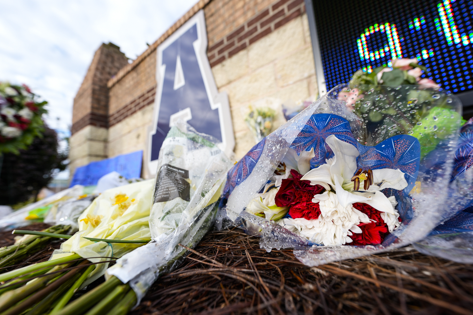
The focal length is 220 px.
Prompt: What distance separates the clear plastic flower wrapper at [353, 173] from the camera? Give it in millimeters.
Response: 334 mm from the camera.

